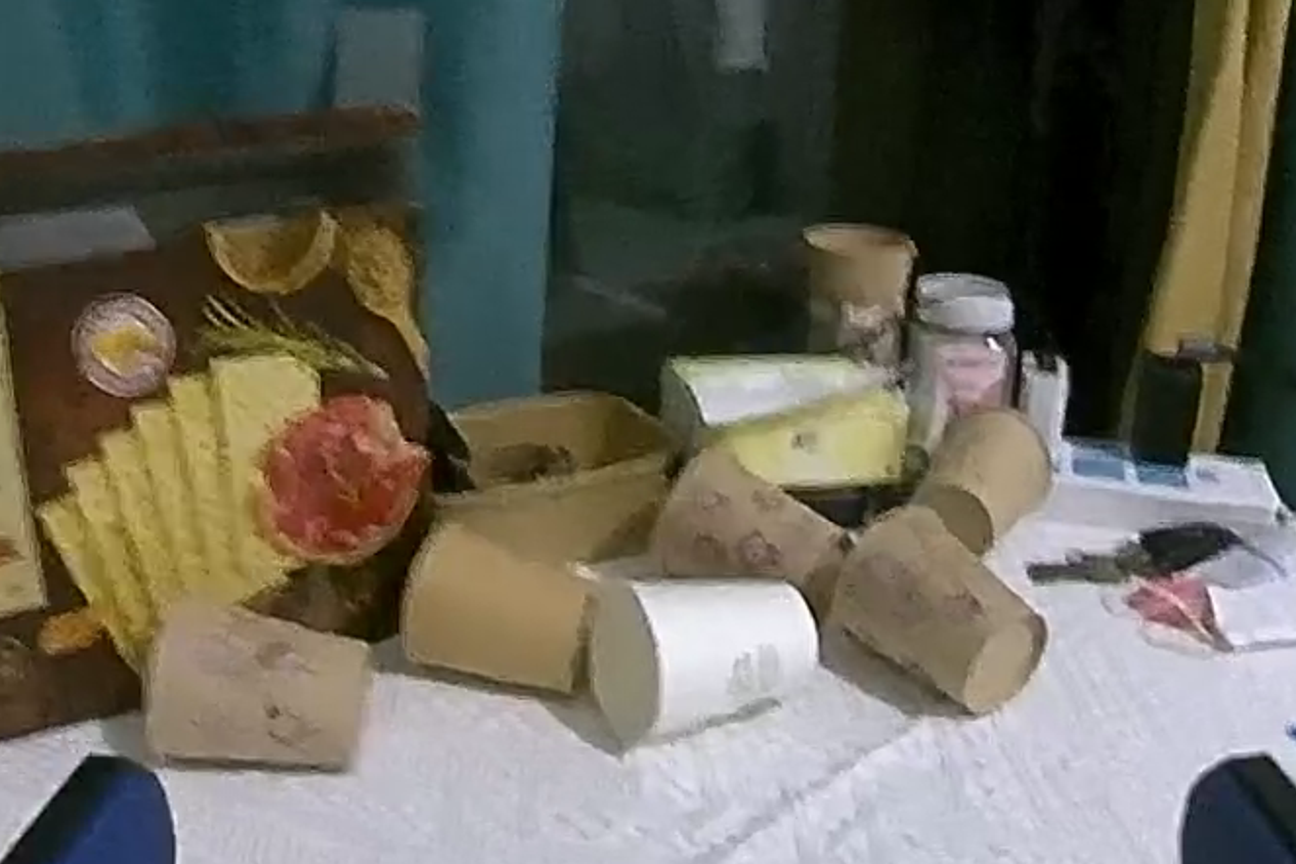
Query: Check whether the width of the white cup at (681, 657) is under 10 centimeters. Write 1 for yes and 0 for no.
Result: 1
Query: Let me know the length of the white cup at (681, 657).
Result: It's 10.3 centimeters long.
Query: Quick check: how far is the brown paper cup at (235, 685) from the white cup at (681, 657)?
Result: Best guess: 18.7 centimeters.
